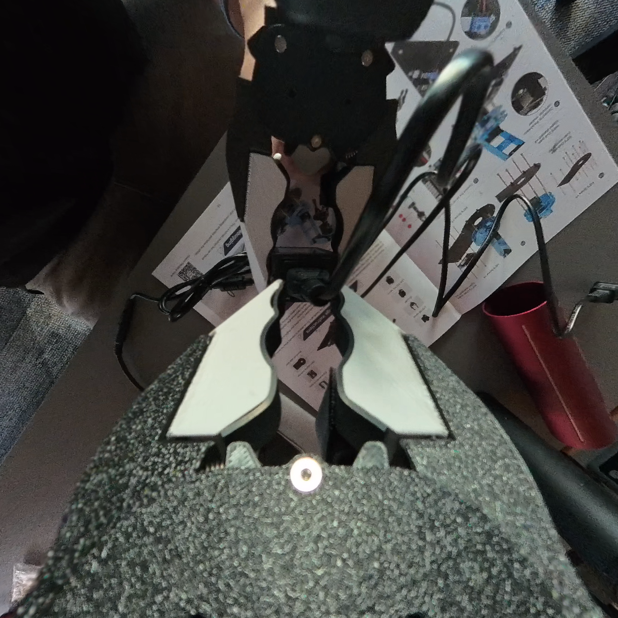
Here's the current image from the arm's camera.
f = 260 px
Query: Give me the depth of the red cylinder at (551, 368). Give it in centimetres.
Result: It's about 26.6 centimetres away.
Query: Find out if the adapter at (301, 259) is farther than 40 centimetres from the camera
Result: no
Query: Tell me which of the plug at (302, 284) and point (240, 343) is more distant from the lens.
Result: the plug at (302, 284)
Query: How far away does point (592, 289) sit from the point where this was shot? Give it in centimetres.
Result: I'd estimate 28.2 centimetres.
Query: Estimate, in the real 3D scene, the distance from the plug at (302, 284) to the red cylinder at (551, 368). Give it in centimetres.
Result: Around 29.1 centimetres.
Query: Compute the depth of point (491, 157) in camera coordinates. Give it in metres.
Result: Estimated at 0.259 metres.
